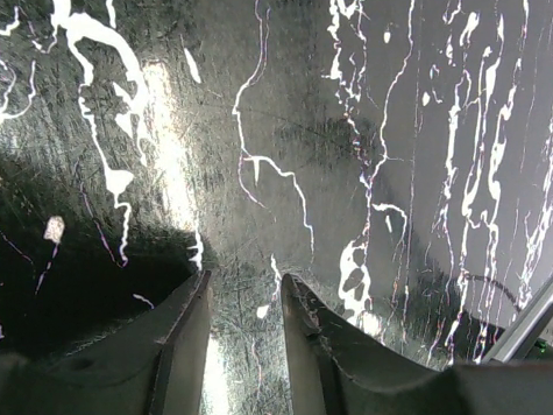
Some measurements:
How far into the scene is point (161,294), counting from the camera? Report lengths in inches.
It's 5.5in away.
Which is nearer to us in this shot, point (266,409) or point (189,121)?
Point (189,121) is nearer the lens.
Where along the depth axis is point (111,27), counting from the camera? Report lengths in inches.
The depth is 4.4in.
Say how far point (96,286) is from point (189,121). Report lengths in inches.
About 2.1in, straight-line.
